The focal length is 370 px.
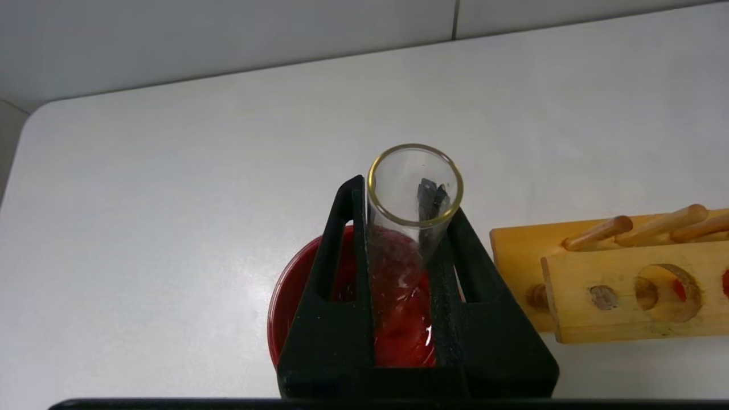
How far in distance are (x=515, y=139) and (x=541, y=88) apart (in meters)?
0.046

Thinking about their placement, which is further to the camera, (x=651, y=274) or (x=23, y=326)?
(x=23, y=326)

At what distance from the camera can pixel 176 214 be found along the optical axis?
284 millimetres

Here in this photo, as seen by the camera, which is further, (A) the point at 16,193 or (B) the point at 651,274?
(A) the point at 16,193

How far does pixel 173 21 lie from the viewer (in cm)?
26.4

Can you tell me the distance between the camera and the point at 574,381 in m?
0.210

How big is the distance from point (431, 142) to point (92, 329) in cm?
28.4

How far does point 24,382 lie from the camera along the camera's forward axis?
0.263 metres

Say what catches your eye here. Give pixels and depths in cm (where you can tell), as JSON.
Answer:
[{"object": "dark red cup", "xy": [288, 295], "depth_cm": 16.5}, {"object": "clear test tube", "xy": [413, 171]}]

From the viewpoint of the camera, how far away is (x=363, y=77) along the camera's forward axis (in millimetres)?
293

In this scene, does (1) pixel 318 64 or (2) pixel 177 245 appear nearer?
(2) pixel 177 245

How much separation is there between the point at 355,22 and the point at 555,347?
255 millimetres

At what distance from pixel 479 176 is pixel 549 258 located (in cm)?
11.3

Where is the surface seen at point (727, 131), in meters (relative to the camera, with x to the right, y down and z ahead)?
(0.238, -0.046, 0.237)

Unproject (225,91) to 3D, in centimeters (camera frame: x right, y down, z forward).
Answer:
(-11.6, -9.5, 31.2)

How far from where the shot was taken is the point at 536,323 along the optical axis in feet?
0.687

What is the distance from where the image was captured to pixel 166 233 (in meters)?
0.281

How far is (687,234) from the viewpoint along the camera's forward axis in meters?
0.162
